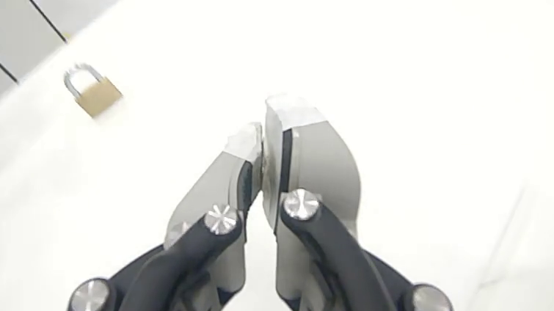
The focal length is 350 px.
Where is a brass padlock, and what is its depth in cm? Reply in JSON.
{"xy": [95, 98], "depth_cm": 41.0}
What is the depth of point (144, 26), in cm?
51.7
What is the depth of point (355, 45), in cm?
31.9
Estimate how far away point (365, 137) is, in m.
0.251
